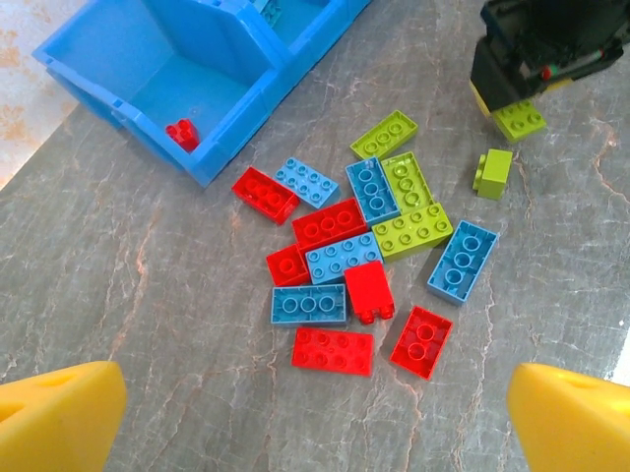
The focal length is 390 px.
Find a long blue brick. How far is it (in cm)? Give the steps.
Location: (305, 305)
Edge pixels: (271, 307), (346, 304)
Size in pixels = √((346 − 271)² + (307 − 304)²) = 75 px
Real size ≈ 6.5 cm
Distance = focal length × real size ÷ size in pixels = 390 × 6.5 ÷ 75 = 33.8 cm
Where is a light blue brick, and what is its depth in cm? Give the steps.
Location: (454, 277)
Edge pixels: (443, 252), (480, 271)
Size in pixels = √((480 − 443)² + (271 − 252)²) = 42 px
Real size ≈ 3.2 cm
Distance = focal length × real size ÷ size in pixels = 390 × 3.2 ÷ 42 = 29.7 cm
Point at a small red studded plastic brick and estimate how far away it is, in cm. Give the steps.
Location: (322, 349)
Edge pixels: (294, 346), (371, 355)
Size in pixels = √((371 − 294)² + (355 − 346)²) = 78 px
Real size ≈ 6.3 cm
Distance = focal length × real size ÷ size in pixels = 390 × 6.3 ÷ 78 = 31.5 cm
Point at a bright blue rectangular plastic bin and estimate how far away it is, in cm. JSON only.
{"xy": [150, 64], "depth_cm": 52.1}
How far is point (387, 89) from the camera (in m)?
0.43
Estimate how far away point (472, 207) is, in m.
0.35
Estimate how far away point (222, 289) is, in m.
0.38
